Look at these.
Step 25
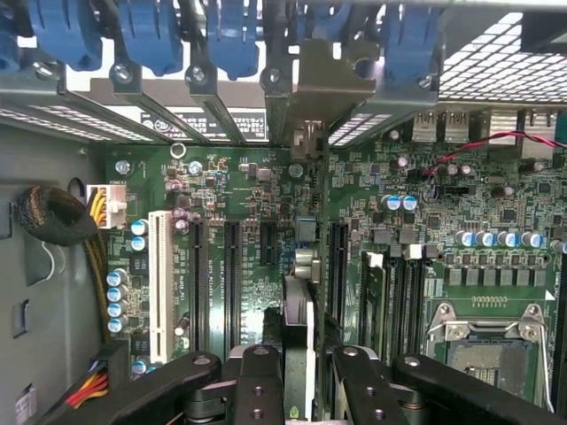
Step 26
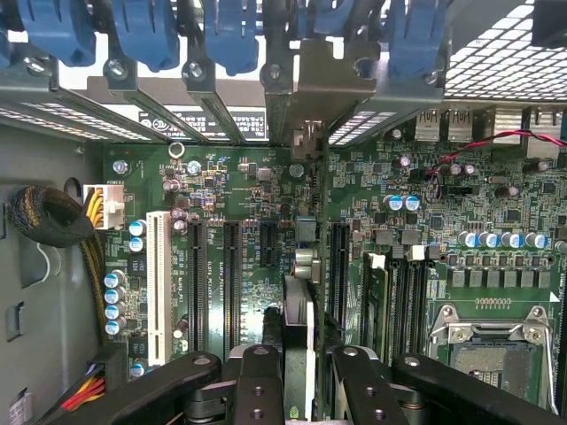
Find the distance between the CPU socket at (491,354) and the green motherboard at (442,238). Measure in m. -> 0.078
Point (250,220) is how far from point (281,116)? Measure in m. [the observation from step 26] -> 0.090
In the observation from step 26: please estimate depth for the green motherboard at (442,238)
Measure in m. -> 0.205
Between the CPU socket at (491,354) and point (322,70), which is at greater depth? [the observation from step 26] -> CPU socket at (491,354)
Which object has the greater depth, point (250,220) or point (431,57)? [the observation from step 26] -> point (250,220)
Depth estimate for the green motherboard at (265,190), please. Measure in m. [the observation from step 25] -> 0.204
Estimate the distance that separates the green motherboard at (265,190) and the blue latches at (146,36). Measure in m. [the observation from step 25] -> 0.130
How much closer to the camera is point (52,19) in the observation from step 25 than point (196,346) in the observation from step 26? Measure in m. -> 0.127
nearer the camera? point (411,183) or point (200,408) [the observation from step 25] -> point (200,408)
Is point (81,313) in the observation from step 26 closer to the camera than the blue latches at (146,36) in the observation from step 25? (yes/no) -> No.
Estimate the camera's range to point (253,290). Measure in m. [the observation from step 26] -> 0.205
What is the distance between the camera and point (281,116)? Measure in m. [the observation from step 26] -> 0.122
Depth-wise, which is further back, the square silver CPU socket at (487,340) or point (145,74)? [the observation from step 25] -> square silver CPU socket at (487,340)
